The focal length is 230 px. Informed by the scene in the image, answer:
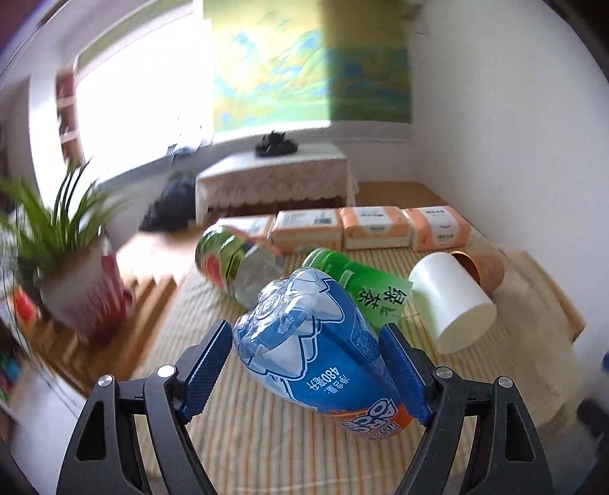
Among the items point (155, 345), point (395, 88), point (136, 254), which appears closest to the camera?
point (155, 345)

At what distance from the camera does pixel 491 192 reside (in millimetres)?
851

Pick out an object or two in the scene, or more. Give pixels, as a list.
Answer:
- blue-and-orange labelled clear plastic bottle (324, 342)

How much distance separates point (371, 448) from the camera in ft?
0.458

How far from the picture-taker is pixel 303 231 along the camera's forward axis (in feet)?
1.195

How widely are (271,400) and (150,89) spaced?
7.645 feet

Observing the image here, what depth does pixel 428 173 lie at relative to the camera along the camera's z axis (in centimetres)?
149.5

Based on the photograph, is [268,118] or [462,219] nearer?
[462,219]

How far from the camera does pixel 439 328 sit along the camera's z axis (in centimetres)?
18.2

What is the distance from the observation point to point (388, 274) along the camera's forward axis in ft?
0.764

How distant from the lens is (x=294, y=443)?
151 millimetres

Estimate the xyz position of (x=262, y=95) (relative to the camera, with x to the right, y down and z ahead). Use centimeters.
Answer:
(-29.8, -113.0, 131.6)

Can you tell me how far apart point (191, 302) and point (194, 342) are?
0.077m

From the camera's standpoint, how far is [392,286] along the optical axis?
8.58 inches

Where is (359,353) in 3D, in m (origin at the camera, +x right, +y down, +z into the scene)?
(0.024, 0.041, 0.094)

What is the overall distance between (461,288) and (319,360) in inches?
6.83

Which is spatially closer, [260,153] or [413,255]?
[413,255]

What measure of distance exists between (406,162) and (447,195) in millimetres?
470
